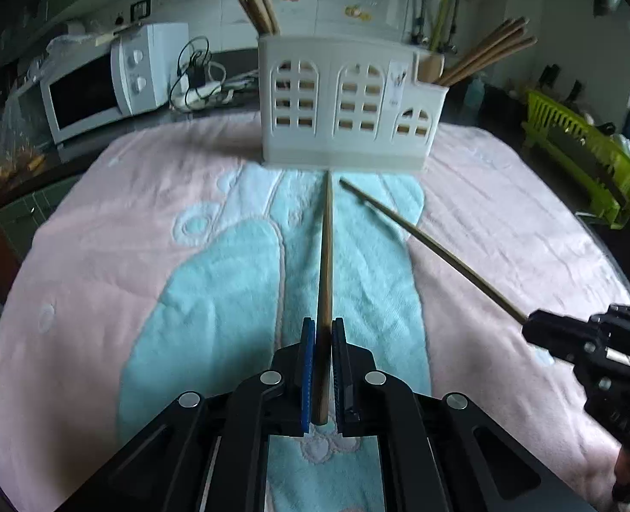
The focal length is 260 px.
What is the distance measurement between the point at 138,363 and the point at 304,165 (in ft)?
0.778

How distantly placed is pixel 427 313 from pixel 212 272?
148 mm

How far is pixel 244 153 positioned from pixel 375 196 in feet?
0.544

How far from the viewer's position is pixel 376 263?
188mm

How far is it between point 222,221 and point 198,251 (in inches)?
1.45

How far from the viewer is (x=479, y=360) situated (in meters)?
0.136

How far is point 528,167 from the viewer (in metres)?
0.371

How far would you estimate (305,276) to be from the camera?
178 mm

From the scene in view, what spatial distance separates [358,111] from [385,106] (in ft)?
0.091

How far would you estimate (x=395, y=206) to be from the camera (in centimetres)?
23.7

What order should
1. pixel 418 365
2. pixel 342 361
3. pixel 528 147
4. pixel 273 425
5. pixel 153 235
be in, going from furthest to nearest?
pixel 528 147, pixel 153 235, pixel 418 365, pixel 342 361, pixel 273 425

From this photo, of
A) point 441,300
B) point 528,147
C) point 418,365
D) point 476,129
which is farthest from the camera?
point 528,147

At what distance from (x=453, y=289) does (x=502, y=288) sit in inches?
1.98

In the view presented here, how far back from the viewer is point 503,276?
0.599 feet

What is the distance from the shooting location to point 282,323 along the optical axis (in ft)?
0.503

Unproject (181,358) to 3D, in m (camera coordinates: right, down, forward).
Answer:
(-0.079, 0.059, 0.132)

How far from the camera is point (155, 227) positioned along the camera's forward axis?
8.05 inches

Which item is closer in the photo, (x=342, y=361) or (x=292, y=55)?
(x=342, y=361)

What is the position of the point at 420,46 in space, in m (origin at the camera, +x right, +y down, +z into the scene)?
(0.396, -0.815, 0.721)

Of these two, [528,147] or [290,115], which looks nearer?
[290,115]

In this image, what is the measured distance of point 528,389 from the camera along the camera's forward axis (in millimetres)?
117

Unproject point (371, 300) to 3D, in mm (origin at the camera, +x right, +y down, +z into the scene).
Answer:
(36, 29, 166)
